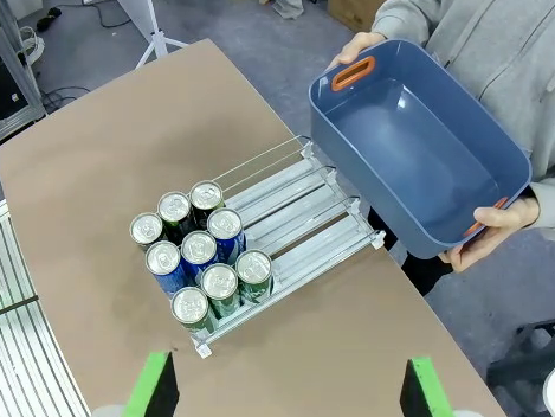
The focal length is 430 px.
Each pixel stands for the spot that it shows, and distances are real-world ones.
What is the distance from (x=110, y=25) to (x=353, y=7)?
1416mm

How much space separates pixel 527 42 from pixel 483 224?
25.2cm

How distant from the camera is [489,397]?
0.633 metres

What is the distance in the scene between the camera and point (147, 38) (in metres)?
2.116

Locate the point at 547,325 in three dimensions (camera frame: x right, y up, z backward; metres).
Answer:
(1.075, -0.441, -1.407)

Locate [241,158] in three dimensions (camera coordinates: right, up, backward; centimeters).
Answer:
(-7.0, 10.0, -83.8)

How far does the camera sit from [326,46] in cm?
223.0

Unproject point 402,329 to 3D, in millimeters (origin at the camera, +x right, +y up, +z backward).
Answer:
(217, -206, -690)

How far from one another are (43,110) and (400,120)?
1855 mm

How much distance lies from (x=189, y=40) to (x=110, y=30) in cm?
52.1

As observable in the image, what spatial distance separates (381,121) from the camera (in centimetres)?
63.1

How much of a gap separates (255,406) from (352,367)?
17.2cm

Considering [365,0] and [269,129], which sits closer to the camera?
[269,129]

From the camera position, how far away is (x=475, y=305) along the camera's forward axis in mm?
1633

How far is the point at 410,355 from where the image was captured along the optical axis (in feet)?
2.194

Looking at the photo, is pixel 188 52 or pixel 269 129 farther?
pixel 188 52

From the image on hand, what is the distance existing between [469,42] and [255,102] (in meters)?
0.489

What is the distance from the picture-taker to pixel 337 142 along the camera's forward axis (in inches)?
21.26

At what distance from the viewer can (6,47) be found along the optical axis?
1.436 metres

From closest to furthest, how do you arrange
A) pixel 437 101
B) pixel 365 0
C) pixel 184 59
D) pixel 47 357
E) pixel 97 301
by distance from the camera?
pixel 437 101 → pixel 97 301 → pixel 47 357 → pixel 184 59 → pixel 365 0

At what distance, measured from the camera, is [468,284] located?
167.2cm

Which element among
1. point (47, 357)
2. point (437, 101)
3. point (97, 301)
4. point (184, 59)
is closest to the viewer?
point (437, 101)

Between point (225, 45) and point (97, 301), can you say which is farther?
point (225, 45)
